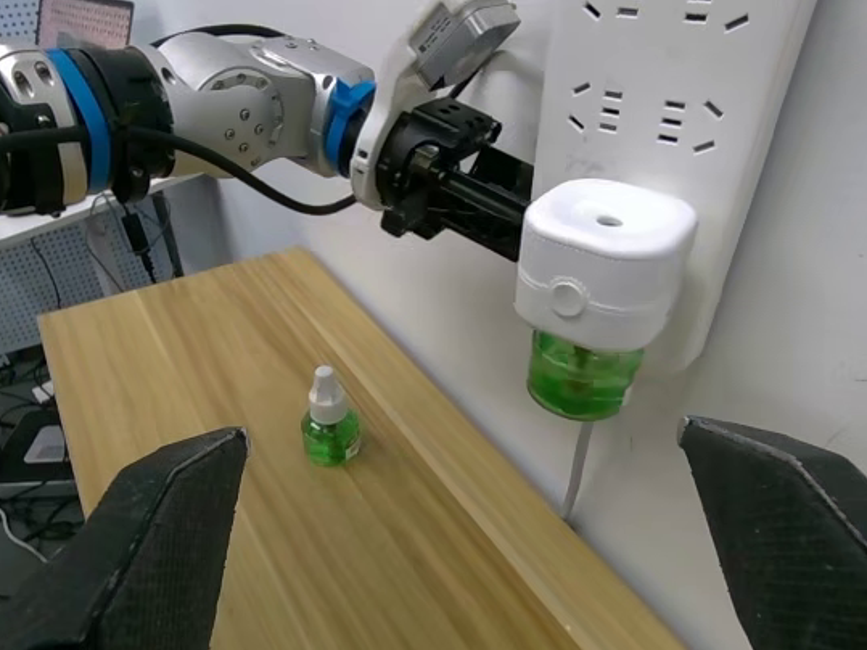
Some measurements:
Prompt: A person stands opposite the camera, facing it. Is 'reach left from the spare bottle at (328,425)' the right advice for getting the heater?
(1) yes
(2) no
Response: (1) yes

Prompt: Counting pixel rows from the top of the image, which of the spare bottle at (328,425) or the heater has the lower row index?
(1) the spare bottle
(2) the heater
Response: (2) the heater

Prompt: Taking horizontal pixel position as a number rising toward the right, does the spare bottle at (328,425) score higher than the heater?
(1) no
(2) yes
Response: (1) no

Prompt: Sorting objects by depth in ascending order, with depth measured from the camera, which comes first, the heater or the spare bottle at (328,425)?
(1) the spare bottle
(2) the heater
Response: (2) the heater

Prompt: Should the photographer's focus distance for the heater be set farther or nearer compared with that for the spare bottle at (328,425)?
(1) nearer
(2) farther
Response: (1) nearer

